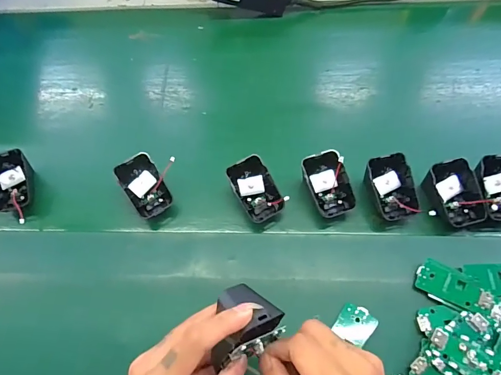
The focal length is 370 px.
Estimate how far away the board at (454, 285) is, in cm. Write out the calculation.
Opposite edges: (416, 271), (493, 305)
Physical size ≈ 8.0 cm
Size in the image = √((493 - 416)² + (305 - 271)²) = 84 px
Depth = focal length · physical size / size in the image = 370 · 8.0 / 84 = 35.2 cm
